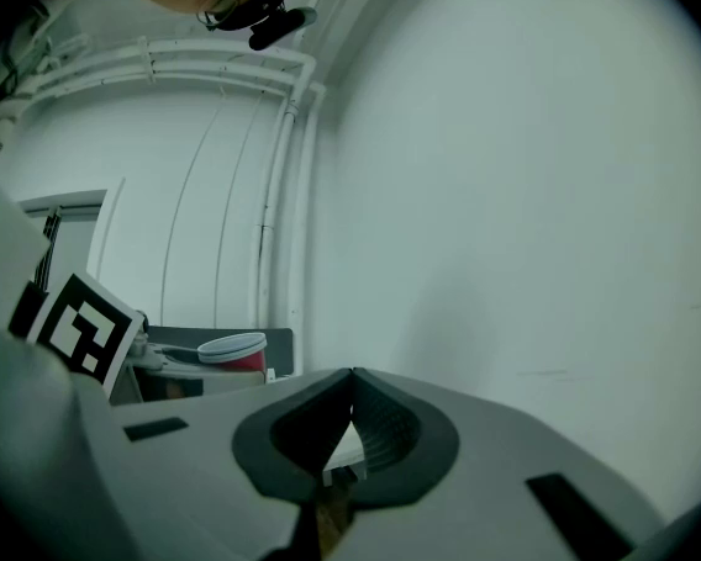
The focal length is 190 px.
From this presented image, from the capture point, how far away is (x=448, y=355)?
1.440 ft

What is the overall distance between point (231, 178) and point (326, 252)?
770 mm

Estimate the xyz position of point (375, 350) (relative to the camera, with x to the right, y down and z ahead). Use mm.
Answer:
(104, 293, 745)

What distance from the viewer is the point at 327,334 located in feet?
3.653

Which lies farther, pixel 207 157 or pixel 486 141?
pixel 207 157

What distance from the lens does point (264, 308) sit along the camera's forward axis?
0.922m

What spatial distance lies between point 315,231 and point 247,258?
446 mm

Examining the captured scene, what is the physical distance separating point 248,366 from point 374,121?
117.5 cm

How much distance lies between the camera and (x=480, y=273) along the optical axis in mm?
376

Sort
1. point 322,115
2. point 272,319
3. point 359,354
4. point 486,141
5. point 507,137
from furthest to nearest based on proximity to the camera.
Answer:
1. point 322,115
2. point 272,319
3. point 359,354
4. point 486,141
5. point 507,137

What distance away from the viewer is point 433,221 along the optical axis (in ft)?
1.661

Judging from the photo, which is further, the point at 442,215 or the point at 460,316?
the point at 442,215

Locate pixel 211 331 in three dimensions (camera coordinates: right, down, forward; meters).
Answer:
(-0.644, 0.233, 0.745)

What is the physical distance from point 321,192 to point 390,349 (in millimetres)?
1093

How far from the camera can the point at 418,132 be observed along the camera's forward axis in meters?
0.551

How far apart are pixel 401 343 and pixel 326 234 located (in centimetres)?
85.3

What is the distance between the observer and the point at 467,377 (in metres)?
0.381

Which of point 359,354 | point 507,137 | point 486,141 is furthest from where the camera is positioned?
point 359,354

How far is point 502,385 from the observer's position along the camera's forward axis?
299 millimetres

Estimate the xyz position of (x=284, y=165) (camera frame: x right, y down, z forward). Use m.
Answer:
(-0.456, -0.781, 1.129)

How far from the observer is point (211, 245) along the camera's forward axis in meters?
0.896

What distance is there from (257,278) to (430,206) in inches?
33.40

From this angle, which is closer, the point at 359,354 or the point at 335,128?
the point at 359,354
